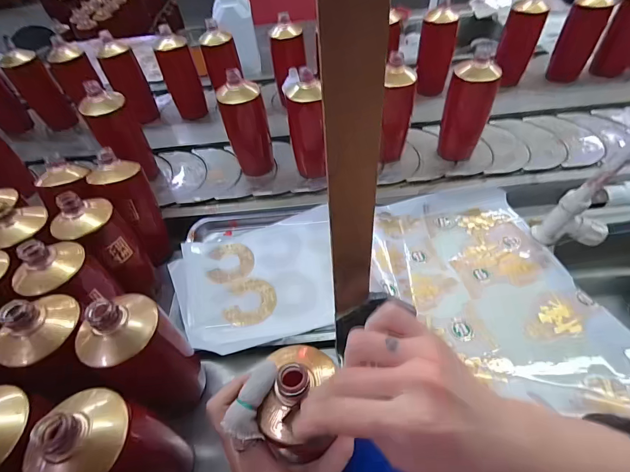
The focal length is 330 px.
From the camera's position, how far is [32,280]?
385mm

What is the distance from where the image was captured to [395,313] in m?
0.222

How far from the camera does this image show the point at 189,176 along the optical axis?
734 millimetres

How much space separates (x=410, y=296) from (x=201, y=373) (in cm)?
32.0

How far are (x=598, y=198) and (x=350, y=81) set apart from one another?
669 mm

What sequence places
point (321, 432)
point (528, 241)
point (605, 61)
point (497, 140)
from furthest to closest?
1. point (605, 61)
2. point (497, 140)
3. point (528, 241)
4. point (321, 432)

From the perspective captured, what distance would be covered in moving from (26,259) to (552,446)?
1.646ft

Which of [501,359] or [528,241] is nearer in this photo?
[501,359]

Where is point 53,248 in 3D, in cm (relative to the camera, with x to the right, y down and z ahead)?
(-30.9, 1.5, 39.6)

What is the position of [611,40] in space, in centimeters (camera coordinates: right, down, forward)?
(76.0, -50.2, 85.9)

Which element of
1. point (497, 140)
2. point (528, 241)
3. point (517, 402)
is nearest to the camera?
point (517, 402)

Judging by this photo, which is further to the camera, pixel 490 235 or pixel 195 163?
pixel 195 163

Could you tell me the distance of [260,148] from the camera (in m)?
0.679

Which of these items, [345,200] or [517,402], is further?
[345,200]

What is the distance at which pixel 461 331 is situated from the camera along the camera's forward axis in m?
0.476

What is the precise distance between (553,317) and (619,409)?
12.4 cm

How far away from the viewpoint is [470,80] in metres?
0.586

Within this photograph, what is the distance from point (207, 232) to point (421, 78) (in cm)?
65.1

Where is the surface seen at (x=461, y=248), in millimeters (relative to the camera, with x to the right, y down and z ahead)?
(254, 21, 580)

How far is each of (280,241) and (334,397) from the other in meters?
0.422

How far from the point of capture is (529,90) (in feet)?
2.843

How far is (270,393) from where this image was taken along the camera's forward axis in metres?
0.271

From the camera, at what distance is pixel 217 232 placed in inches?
24.38
